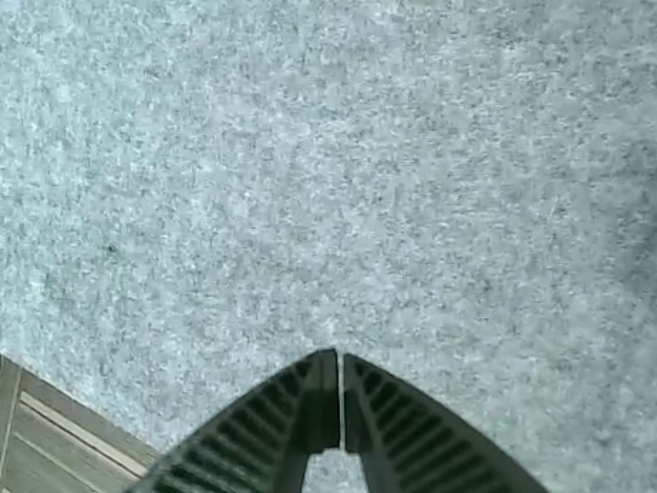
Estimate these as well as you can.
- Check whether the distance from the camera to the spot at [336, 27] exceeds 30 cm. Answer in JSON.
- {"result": false}
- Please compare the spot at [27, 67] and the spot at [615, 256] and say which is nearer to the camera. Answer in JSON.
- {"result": "spot at [615, 256]"}
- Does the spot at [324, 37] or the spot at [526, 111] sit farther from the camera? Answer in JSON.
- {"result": "spot at [324, 37]"}
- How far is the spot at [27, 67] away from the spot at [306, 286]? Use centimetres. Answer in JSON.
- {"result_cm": 19.1}
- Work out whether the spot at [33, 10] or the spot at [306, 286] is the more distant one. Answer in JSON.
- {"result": "spot at [33, 10]"}
